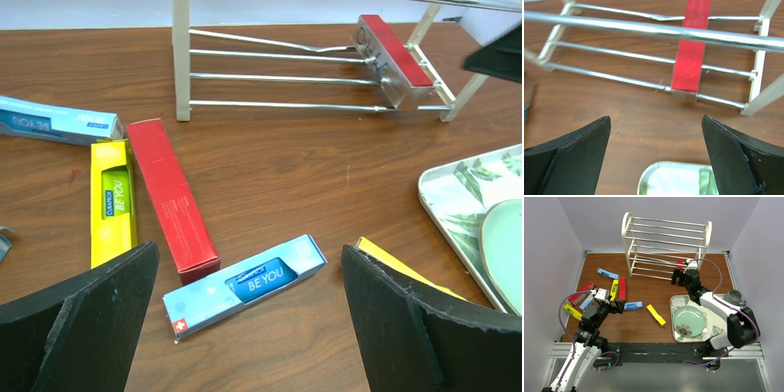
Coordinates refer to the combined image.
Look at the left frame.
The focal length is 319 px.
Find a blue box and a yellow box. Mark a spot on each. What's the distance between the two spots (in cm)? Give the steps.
Blue box: at (245, 283), depth ≈ 30.8 cm
Yellow box: at (112, 199), depth ≈ 32.8 cm
Offset in the image plane ≈ 16.1 cm
Depth offset = 32.8 − 30.8 = 2.0 cm
Straight-line distance = √(offset in the image plane² + depth offset²) = √(16.1² + 2.0²) = 16.2 cm
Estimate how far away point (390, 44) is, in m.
0.506
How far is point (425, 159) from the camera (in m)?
0.492
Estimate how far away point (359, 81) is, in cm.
51.9
